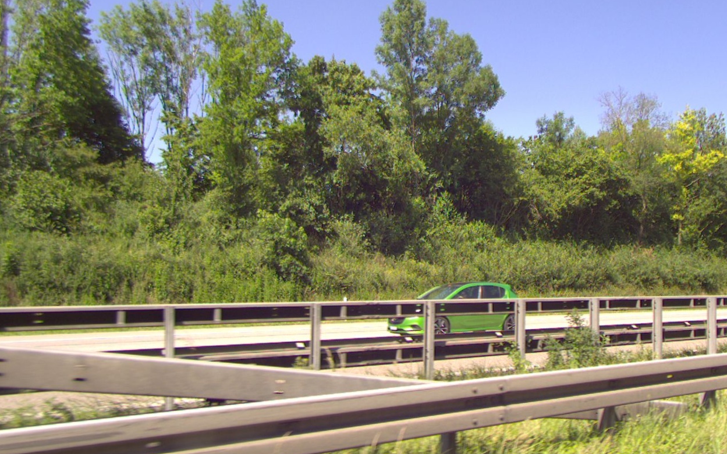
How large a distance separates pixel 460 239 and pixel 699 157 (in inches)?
1046

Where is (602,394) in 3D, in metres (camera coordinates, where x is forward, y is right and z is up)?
(4.12, 1.78, -1.20)

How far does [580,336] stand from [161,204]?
83.0ft

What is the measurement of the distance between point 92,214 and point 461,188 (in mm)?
25359

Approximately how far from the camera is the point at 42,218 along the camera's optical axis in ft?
83.9

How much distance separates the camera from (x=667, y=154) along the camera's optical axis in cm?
4676

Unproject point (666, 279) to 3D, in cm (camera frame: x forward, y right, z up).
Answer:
(3962, 2173, -357)

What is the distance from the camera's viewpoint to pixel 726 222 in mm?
51087

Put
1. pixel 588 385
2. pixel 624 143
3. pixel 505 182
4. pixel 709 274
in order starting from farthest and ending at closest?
pixel 624 143 > pixel 709 274 > pixel 505 182 > pixel 588 385

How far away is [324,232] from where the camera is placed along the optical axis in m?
32.4

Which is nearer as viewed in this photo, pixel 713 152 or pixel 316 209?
pixel 316 209

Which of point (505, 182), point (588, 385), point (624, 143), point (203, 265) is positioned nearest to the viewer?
point (588, 385)

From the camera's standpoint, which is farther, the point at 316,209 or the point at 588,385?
the point at 316,209

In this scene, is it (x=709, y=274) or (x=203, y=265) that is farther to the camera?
(x=709, y=274)

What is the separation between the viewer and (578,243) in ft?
127

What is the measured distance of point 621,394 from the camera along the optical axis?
166 inches

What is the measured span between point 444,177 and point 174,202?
16632 millimetres

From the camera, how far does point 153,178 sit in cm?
2932

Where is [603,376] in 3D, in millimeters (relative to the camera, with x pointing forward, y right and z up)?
(4212, 1835, -1101)

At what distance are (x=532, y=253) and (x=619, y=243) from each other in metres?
9.29

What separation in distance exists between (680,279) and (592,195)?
8.90m

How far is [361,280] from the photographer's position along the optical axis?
96.1 feet

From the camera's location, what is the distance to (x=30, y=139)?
2867 cm
